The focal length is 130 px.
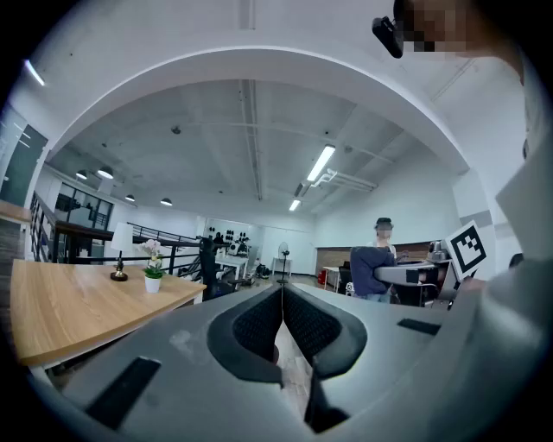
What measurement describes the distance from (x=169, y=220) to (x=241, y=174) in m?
4.089

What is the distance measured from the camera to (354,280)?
20.6cm

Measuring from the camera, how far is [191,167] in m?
3.628

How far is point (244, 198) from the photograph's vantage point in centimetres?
579.9

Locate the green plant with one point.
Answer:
(154, 279)

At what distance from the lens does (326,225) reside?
4866 millimetres

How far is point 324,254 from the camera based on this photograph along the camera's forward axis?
4.725m

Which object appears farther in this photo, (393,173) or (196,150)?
(196,150)

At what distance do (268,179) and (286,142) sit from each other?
175.7 cm

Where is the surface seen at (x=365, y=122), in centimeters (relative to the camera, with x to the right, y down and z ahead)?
(143.0, -160.9, 159.4)

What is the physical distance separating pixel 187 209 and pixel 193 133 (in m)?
3.773

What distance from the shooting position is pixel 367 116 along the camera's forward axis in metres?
1.499

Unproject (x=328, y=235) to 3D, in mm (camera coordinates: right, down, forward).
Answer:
(1826, 543, 4538)

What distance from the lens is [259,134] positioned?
2.380 m

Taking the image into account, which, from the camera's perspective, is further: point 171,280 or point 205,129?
point 205,129

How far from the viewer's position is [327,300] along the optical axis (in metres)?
0.075

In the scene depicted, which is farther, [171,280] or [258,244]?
[258,244]

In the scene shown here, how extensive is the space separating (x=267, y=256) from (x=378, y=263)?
17.978 ft
